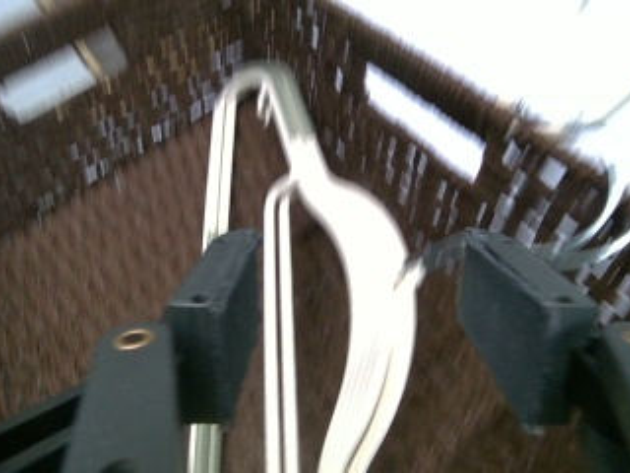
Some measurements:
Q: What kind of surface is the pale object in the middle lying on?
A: Brown woven material
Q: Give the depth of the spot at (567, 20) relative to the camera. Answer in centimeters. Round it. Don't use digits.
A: Thirty-three centimetres
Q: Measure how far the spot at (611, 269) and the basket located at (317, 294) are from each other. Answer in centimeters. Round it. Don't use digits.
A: Fifteen centimetres
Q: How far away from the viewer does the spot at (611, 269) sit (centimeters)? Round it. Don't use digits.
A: Fourteen centimetres
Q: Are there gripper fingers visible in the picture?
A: Yes, dark gripper fingers are visible on the left and right.
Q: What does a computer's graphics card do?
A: It processes and produces the images shown on the screen.
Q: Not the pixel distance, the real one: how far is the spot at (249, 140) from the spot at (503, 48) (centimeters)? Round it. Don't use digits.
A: Twenty-one centimetres
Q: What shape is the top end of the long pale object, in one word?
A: Hooked
